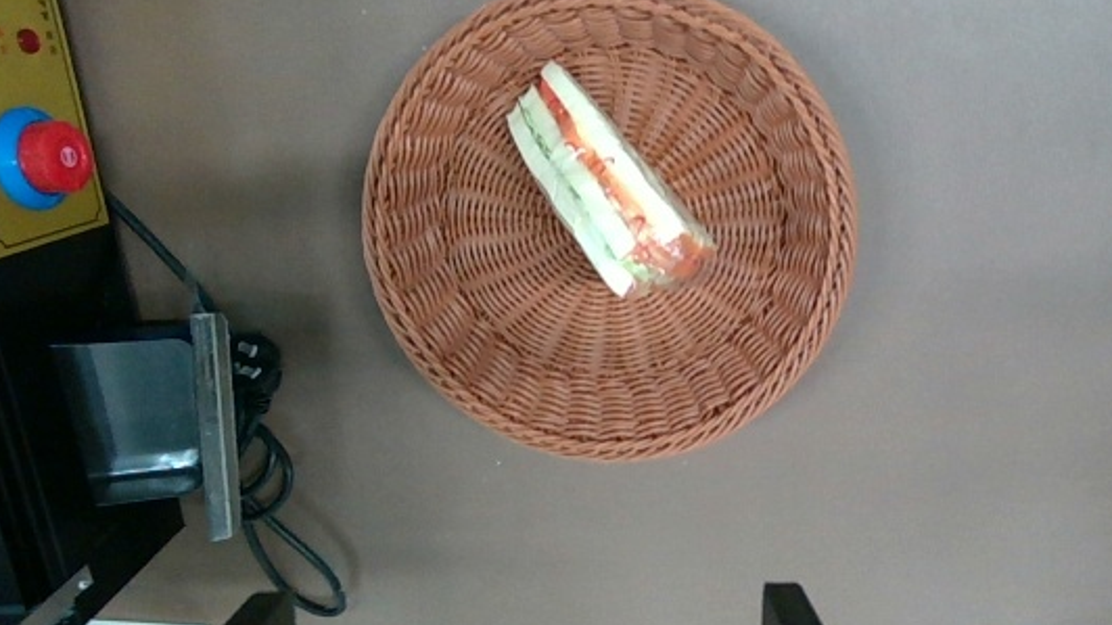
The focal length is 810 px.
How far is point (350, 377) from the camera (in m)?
0.572
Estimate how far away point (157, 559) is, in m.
0.618
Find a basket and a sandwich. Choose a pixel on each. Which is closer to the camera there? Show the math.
Basket: pixel (450, 291), depth ~ 53.2 cm
Sandwich: pixel (605, 178), depth ~ 42.8 cm
Compare the depths: 42.8 < 53.2
Closer: sandwich
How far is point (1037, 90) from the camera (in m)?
0.509
